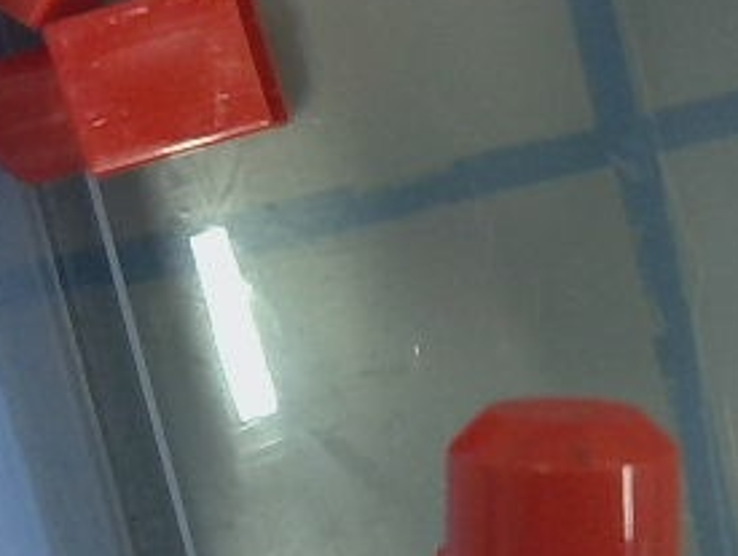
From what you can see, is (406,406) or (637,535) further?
(406,406)

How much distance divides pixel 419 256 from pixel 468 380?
0.100 feet

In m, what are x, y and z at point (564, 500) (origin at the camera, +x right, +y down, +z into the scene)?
(0.021, 0.023, 0.130)

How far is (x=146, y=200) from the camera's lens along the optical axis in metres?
0.278

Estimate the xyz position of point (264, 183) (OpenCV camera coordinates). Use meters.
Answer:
(-0.023, -0.021, 0.277)

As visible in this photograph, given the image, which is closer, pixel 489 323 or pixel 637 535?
pixel 637 535

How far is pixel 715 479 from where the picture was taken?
0.940 ft

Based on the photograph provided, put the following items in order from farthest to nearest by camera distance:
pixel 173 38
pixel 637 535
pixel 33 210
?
pixel 33 210 → pixel 173 38 → pixel 637 535

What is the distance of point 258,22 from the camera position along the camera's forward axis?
26.7cm

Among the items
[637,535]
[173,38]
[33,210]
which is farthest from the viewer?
[33,210]

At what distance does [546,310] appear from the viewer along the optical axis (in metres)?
0.281

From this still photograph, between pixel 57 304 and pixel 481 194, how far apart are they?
0.316 feet

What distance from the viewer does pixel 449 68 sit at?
27.4cm

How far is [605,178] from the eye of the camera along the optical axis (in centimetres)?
27.7

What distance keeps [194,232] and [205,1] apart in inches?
2.26

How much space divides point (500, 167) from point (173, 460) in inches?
3.89

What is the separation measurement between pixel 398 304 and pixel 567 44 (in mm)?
69

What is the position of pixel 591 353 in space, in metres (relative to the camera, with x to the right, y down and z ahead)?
(0.051, 0.017, 0.282)

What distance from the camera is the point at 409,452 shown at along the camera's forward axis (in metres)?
0.286

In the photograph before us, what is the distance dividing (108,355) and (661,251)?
0.126 metres

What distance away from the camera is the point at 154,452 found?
286 millimetres

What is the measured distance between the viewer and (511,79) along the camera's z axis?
0.274 m

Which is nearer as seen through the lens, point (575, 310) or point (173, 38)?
point (173, 38)
